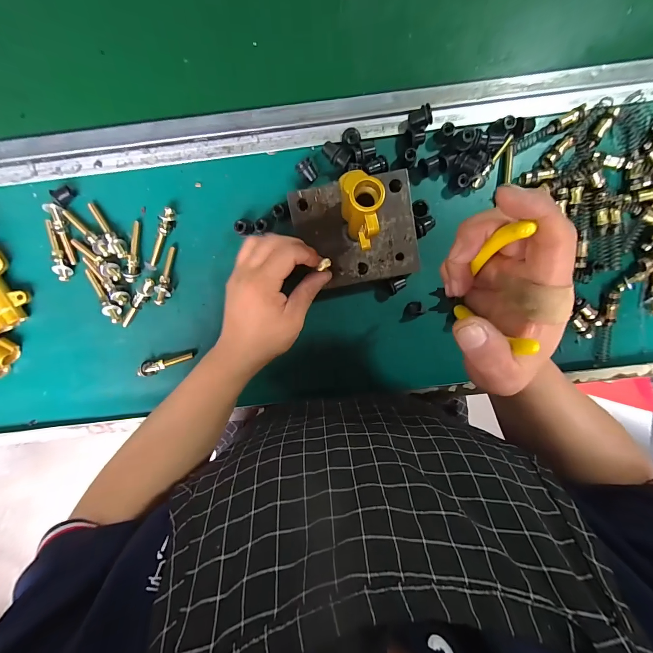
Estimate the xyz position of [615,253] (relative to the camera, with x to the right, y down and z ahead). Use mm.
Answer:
(307, -78, 330)

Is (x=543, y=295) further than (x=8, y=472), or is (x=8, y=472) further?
(x=8, y=472)

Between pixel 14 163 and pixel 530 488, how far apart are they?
53.3 cm

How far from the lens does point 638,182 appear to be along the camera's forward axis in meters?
0.32

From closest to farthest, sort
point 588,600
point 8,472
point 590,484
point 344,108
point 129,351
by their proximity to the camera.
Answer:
point 588,600 → point 590,484 → point 344,108 → point 129,351 → point 8,472

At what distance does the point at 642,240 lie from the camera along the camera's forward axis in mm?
328

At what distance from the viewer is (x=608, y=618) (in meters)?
0.13

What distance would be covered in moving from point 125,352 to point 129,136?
8.91 inches

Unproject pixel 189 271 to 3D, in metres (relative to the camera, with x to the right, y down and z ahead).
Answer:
(-0.150, -0.060, 0.339)

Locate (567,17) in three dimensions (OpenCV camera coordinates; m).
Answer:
(0.235, -0.302, 0.304)

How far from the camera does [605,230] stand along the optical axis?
32.6 centimetres

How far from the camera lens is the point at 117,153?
31.7cm

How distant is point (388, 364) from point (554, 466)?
0.17m

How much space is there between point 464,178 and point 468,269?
0.17m

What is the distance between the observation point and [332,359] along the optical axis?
358mm

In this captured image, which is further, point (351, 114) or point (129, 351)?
point (129, 351)

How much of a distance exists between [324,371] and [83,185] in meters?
0.32

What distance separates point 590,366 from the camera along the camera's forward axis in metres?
0.36

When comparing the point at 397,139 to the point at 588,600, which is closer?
the point at 588,600

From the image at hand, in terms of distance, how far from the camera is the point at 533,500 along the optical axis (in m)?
0.18

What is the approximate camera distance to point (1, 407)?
364mm

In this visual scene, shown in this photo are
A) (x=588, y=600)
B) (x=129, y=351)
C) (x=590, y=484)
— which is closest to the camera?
(x=588, y=600)

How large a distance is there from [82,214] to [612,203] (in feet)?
1.79
